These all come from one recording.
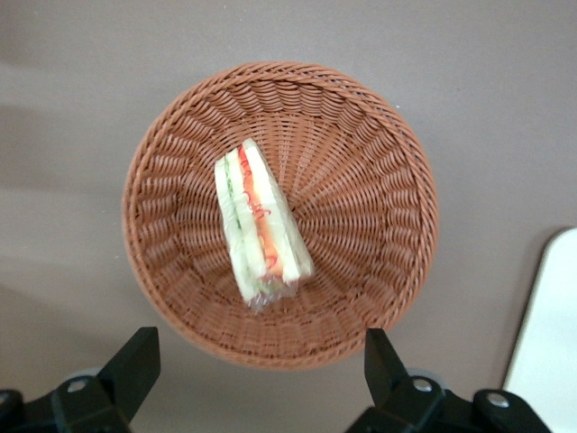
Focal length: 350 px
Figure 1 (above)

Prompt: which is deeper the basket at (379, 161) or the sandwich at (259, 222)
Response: The basket lies farther out.

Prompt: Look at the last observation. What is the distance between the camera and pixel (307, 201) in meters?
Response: Approximately 0.357 meters.

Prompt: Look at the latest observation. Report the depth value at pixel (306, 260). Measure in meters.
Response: Maybe 0.297 meters.

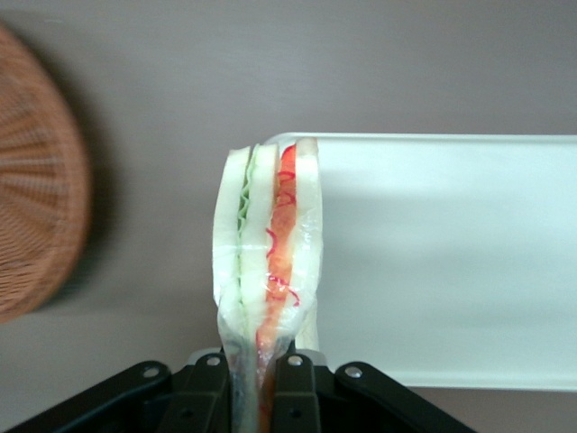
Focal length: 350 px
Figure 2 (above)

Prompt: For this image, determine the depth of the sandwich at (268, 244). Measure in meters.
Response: About 0.138 meters from the camera.

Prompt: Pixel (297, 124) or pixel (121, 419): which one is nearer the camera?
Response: Pretty sure it's pixel (121, 419).

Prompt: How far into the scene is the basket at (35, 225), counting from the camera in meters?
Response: The camera is 0.338 meters from the basket at (35, 225).

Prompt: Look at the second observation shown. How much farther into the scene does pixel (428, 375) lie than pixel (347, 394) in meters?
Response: By about 0.276 meters.

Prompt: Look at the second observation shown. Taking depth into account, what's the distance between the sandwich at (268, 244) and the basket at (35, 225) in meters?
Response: They're about 0.313 meters apart.

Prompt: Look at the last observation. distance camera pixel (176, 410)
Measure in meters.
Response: The depth is 0.087 meters.

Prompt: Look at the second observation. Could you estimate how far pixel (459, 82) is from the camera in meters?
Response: Pixel (459, 82) sits about 0.308 meters away.

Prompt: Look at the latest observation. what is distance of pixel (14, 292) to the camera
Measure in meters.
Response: I'd say 0.324 meters.

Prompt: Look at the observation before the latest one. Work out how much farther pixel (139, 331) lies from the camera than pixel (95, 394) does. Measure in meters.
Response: I'd say 0.039 meters.

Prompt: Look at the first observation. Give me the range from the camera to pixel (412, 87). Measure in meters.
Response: Estimated at 0.346 meters.

